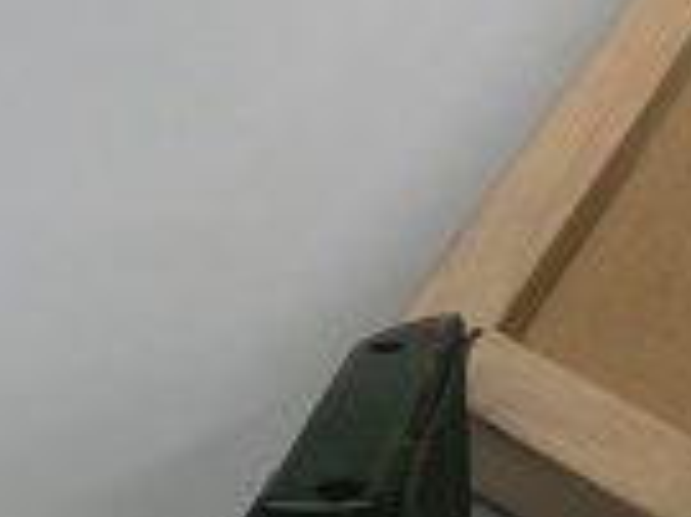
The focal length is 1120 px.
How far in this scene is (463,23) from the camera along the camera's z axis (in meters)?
0.167

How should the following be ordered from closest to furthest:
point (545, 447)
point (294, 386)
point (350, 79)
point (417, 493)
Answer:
1. point (417, 493)
2. point (545, 447)
3. point (294, 386)
4. point (350, 79)

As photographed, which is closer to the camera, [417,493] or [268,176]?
[417,493]

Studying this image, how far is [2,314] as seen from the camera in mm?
148

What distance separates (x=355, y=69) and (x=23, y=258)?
51mm

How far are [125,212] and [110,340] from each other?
0.060ft

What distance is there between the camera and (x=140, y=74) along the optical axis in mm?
165

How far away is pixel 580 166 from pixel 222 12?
78mm

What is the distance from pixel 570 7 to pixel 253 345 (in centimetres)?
7.1

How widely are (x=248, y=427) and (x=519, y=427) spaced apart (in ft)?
0.166

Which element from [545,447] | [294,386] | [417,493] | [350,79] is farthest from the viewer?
[350,79]

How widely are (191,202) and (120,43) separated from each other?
2.8cm

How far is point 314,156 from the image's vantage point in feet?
0.515

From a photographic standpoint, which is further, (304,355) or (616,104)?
(304,355)

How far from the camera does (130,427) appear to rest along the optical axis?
0.457 feet

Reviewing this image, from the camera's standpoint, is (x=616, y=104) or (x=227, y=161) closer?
(x=616, y=104)

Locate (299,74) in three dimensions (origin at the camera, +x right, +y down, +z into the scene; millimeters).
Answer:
(-6, -26, 164)

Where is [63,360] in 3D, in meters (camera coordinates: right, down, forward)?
(-0.033, 0.013, 0.144)

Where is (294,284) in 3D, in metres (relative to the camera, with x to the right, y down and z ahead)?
(-0.006, 0.003, 0.148)

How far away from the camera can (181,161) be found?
0.158 meters

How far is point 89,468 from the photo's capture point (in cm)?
13.7

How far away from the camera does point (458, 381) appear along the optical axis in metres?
0.089

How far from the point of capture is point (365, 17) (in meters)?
0.168
